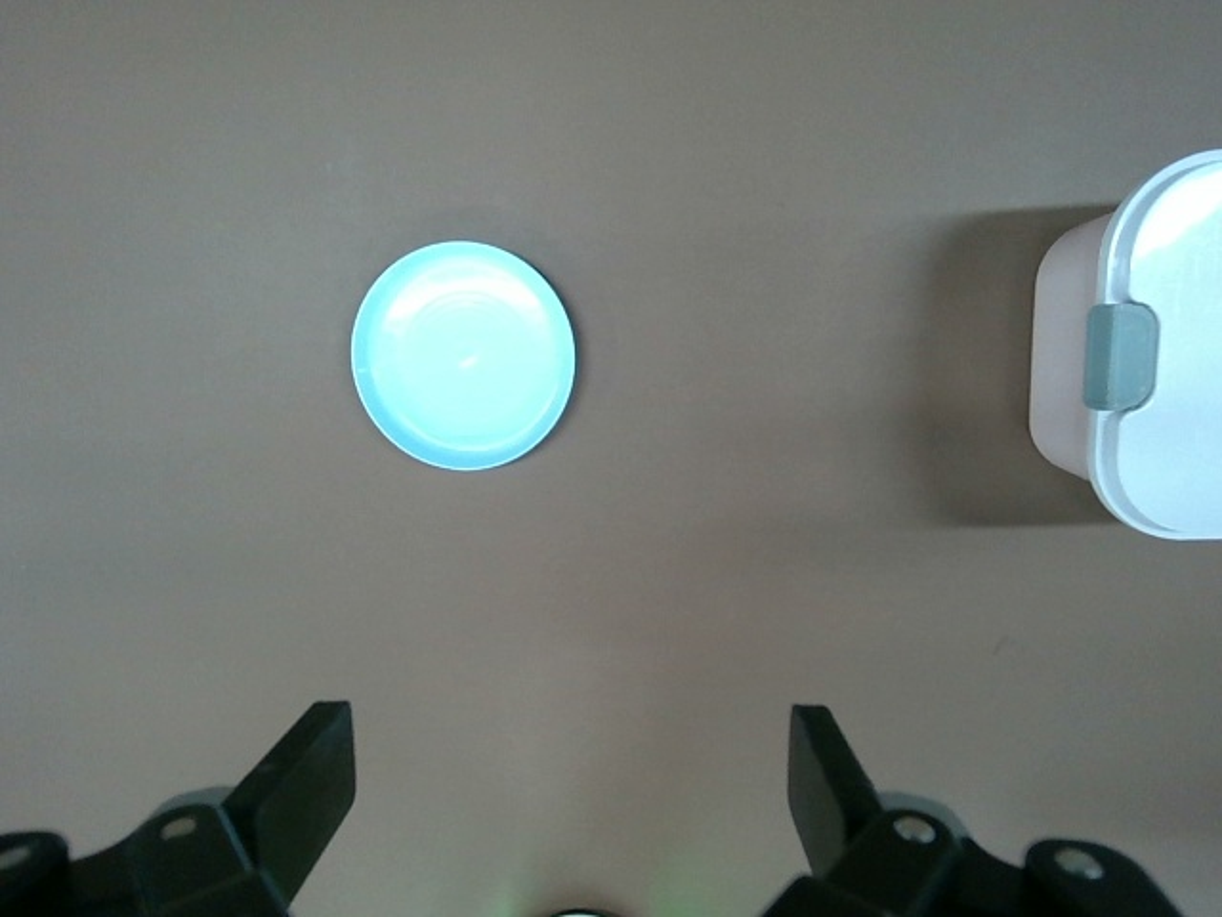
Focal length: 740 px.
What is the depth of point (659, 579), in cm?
64.5
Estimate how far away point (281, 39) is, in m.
0.58
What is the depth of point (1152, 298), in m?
0.44
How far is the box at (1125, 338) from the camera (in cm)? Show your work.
Real span: about 19.8 cm
Edge pixels: (1125, 201), (1125, 522)
Span in the image = 522 - 201 = 321 px
Depth = focal length * real span / span in the image = 740 * 19.8 / 321 = 45.6 cm
